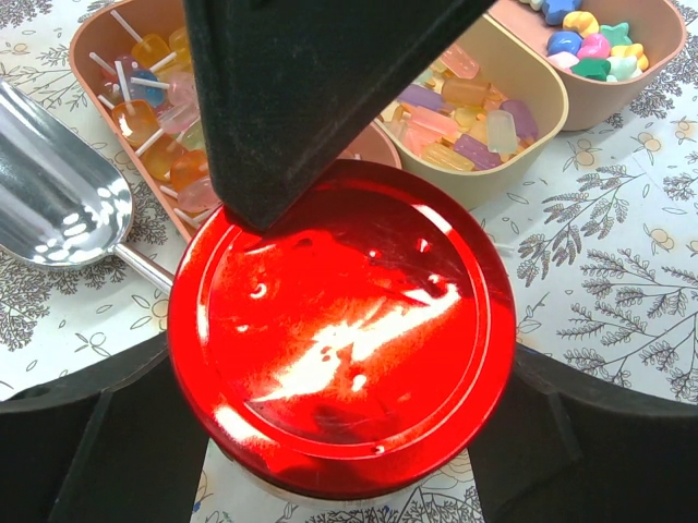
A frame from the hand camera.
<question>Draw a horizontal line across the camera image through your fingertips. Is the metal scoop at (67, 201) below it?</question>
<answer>No.</answer>
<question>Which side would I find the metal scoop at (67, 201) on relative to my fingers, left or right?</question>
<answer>From what I can see, left.</answer>
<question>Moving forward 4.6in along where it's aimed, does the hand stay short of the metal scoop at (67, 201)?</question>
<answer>no</answer>
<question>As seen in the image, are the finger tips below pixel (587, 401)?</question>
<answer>No.</answer>
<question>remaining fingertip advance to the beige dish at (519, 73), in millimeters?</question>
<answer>Roughly 152mm.</answer>
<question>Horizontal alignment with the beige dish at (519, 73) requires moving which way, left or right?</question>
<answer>Right, I think.</answer>
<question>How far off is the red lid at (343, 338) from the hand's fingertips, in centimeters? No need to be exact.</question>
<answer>7cm from the fingertips.</answer>
